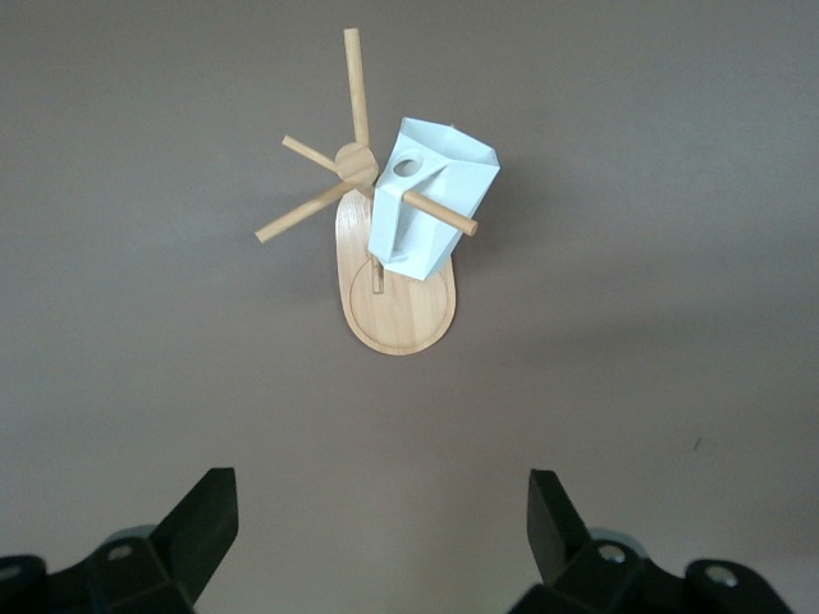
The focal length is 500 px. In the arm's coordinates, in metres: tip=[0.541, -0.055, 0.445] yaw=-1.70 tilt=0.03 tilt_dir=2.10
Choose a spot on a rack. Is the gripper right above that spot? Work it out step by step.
Rack: at (398, 312)
Going straight down, the gripper lands at: (413, 325)
Offset right in the picture ≈ -0.017 m
Offset up in the picture ≈ 0.016 m
Picture right, in the arm's axes = (cos(yaw), sin(yaw)) = (cos(-1.70), sin(-1.70)) = (-0.129, -0.992)
Picture up, in the arm's axes = (-sin(yaw), cos(yaw)) = (0.992, -0.129)
Move = offset right × picture right + offset up × picture up = -0.017 × (-0.129, -0.992) + 0.016 × (0.992, -0.129) = (0.018, 0.015) m
Target = tip + move = (0.541, -0.055) + (0.018, 0.015) = (0.559, -0.040) m
Distance to move = √(0.018² + 0.015²) = 0.023 m
Lined up (within 0.02 m)? 0.023 ≥ 0.02, so no
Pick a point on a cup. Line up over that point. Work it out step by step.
Cup: at (449, 170)
Going straight down, the gripper lands at: (413, 325)
Offset right in the picture ≈ 0.034 m
Offset up in the picture ≈ 0.137 m
Picture right, in the arm's axes = (cos(yaw), sin(yaw)) = (cos(-1.70), sin(-1.70)) = (-0.129, -0.992)
Picture up, in the arm's axes = (-sin(yaw), cos(yaw)) = (0.992, -0.129)
Move = offset right × picture right + offset up × picture up = 0.034 × (-0.129, -0.992) + 0.137 × (0.992, -0.129) = (0.132, -0.051) m
Target = tip + move = (0.541, -0.055) + (0.132, -0.051) = (0.673, -0.106) m
Distance to move = √(0.132² + (-0.051)²) = 0.142 m
Already lined up (within 0.02 m)? 0.142 ≥ 0.02, so no
